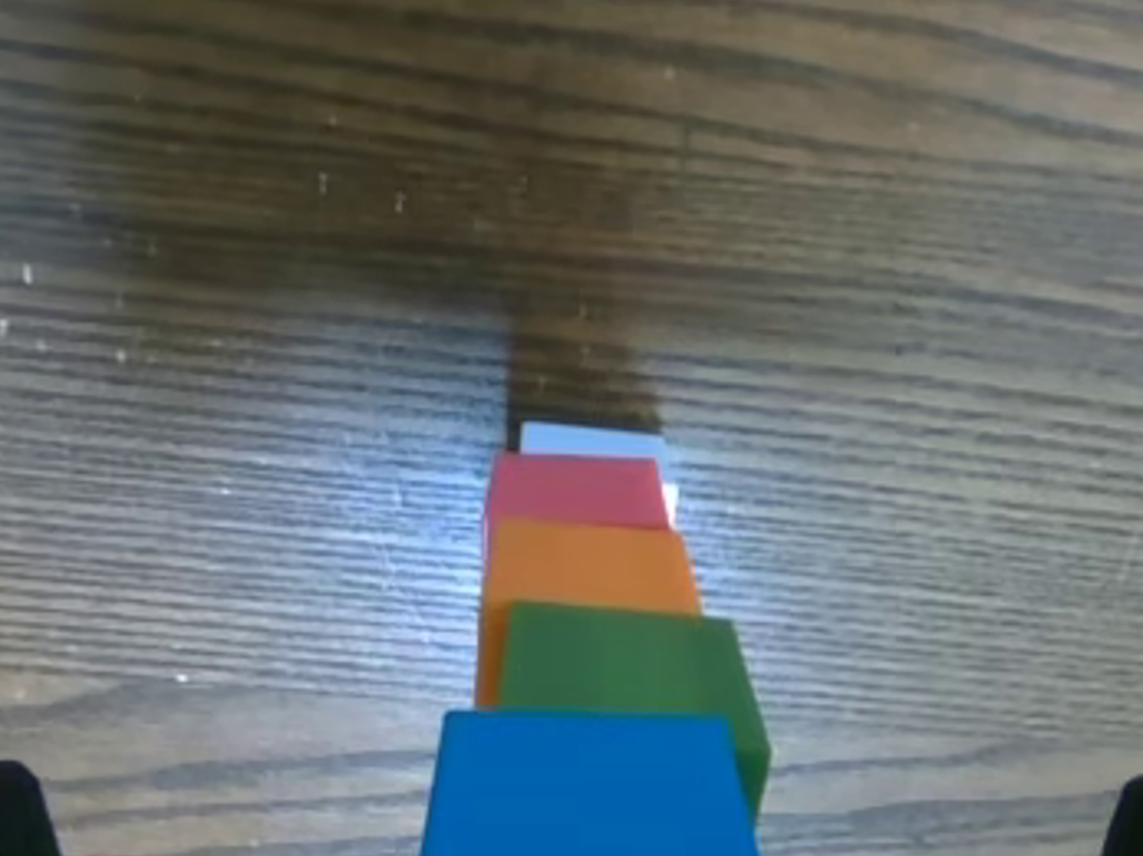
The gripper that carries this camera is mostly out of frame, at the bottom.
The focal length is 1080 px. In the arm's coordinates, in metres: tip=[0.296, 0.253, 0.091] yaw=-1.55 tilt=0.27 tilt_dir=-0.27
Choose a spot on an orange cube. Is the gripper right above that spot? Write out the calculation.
Orange cube: pixel (558, 564)
Where the gripper would land: (582, 818)
Error right in the picture ≈ -0.003 m
Error up in the picture ≈ 0.008 m
Picture right, in the arm's axes = (cos(yaw), sin(yaw)) = (cos(-1.55), sin(-1.55)) = (0.021, -1.000)
Picture up, in the arm's axes = (-sin(yaw), cos(yaw)) = (1.000, 0.021)
Move = error right · picture right + error up · picture up = -0.003 · (0.021, -1.000) + 0.008 · (1.000, 0.021) = (0.008, 0.003) m
Goal = tip + move = (0.296, 0.253) + (0.008, 0.003) = (0.304, 0.256) m
Length of the move = √(0.008² + 0.003²) = 0.009 m
Lined up (within 0.02 m)? 0.009 < 0.02, so yes
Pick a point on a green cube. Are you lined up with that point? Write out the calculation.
Green cube: pixel (594, 663)
Where the gripper would land: (582, 818)
Error right in the picture ≈ 0.001 m
Error up in the picture ≈ 0.005 m
Picture right, in the arm's axes = (cos(yaw), sin(yaw)) = (cos(-1.55), sin(-1.55)) = (0.021, -1.000)
Picture up, in the arm's axes = (-sin(yaw), cos(yaw)) = (1.000, 0.021)
Move = error right · picture right + error up · picture up = 0.001 · (0.021, -1.000) + 0.005 · (1.000, 0.021) = (0.005, -0.001) m
Goal = tip + move = (0.296, 0.253) + (0.005, -0.001) = (0.301, 0.252) m
Length of the move = √(0.005² + (-0.001)²) = 0.005 m
Lined up (within 0.02 m)? 0.005 < 0.02, so yes
